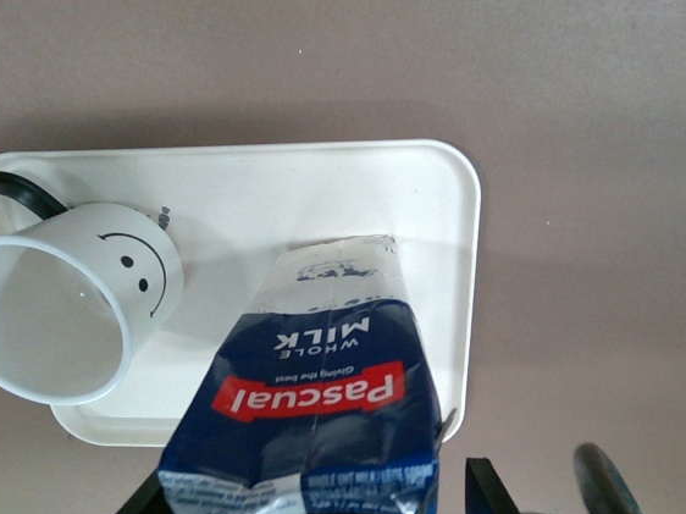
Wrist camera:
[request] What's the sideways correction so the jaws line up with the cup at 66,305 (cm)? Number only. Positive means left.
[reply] +16.6
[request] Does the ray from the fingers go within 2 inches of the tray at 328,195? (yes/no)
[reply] no
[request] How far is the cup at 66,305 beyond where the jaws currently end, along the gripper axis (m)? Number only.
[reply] 0.131
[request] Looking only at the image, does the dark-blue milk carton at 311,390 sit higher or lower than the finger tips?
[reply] higher
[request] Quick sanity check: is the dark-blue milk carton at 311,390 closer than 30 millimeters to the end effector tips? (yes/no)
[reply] no
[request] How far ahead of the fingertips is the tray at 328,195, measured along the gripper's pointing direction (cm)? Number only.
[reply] 13.1
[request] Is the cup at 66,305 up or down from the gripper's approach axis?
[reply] up
